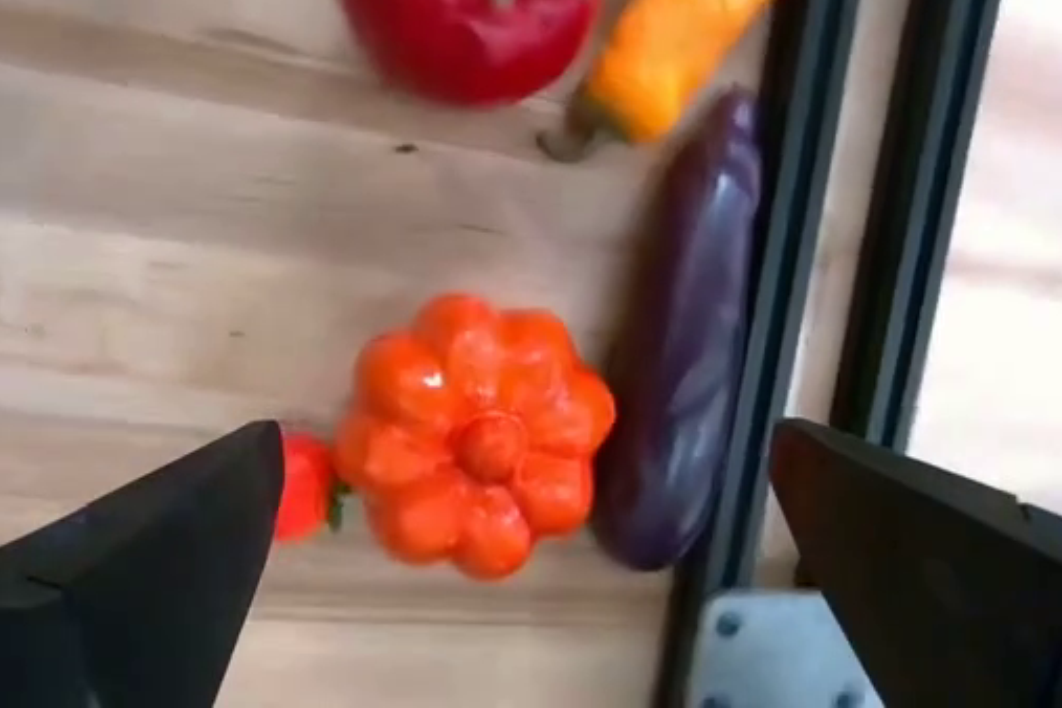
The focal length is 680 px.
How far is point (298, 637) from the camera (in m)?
0.232
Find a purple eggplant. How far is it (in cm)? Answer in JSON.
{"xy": [683, 332], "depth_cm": 21.7}
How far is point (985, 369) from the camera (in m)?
0.270
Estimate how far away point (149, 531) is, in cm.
7.0
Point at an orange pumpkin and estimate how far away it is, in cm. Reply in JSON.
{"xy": [480, 436], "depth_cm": 17.9}
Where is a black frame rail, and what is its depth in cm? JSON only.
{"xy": [901, 223], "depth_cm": 24.5}
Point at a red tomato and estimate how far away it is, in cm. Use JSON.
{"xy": [468, 15], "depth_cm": 16.8}
